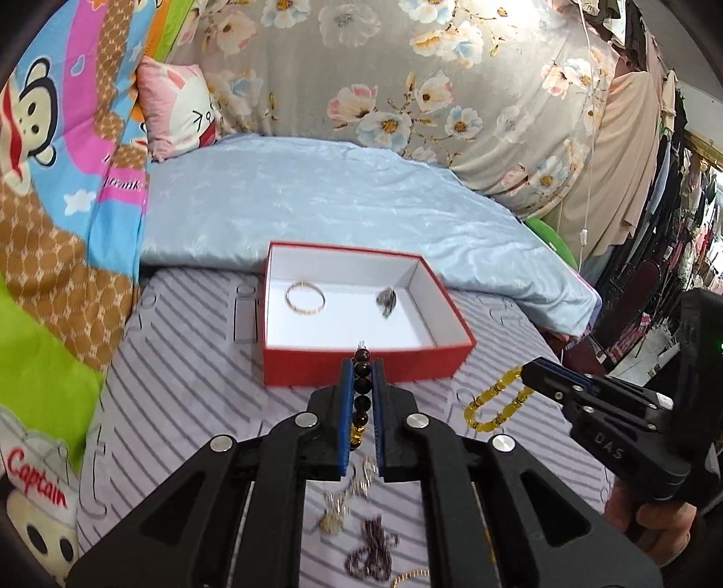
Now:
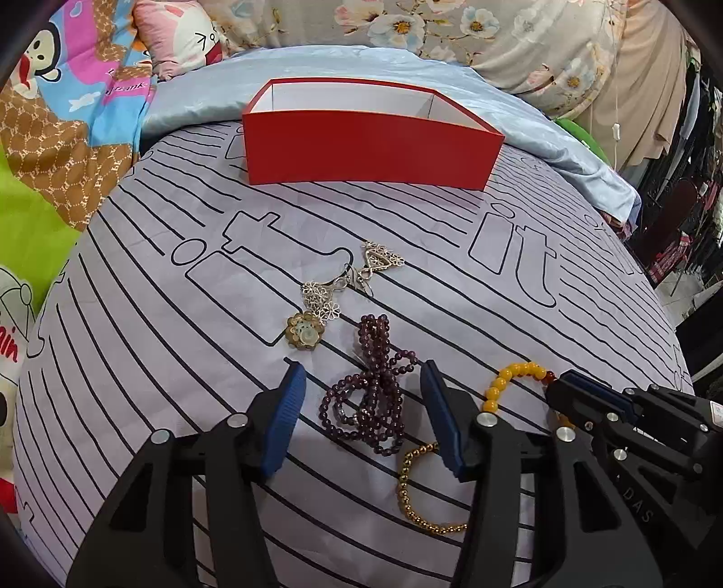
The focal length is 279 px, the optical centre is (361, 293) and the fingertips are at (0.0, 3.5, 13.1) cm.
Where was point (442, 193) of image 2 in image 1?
[418, 391]
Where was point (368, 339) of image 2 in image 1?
[371, 530]
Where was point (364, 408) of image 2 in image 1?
[371, 563]
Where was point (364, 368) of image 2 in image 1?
[368, 542]
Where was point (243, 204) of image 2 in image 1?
[263, 413]
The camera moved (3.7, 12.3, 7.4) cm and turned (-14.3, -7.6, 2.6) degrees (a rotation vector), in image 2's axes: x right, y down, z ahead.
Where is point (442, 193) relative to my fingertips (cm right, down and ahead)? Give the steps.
Same point in image 1: (418, 391)
Lens distortion: too large to triangulate
Depth ≈ 23.6 cm
Right of the camera ≈ 7.4 cm
Down from the camera ≈ -9.2 cm
Offset = (right, down, depth) − fingertips = (7.4, -9.2, 23.6) − (0.0, 3.5, 13.1) = (7.4, -12.7, 10.5) cm
Would the fingertips close on that exact spot? no
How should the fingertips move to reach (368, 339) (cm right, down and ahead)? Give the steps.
Same point in image 1: (371, 530)
Lens distortion: too large to triangulate
Depth ≈ 13.3 cm
Right of the camera = (x − centre x) × depth / focal length = (368 − 361) × 13.3 / 279 = 0.3 cm
Down from the camera = (y − centre y) × depth / focal length = (339 − 293) × 13.3 / 279 = 2.2 cm
Offset = (right, down, depth) − fingertips = (0.3, 2.2, 13.3) − (0.0, 3.5, 13.1) = (0.3, -1.3, 0.2) cm
Would the fingertips close on that exact spot? maybe
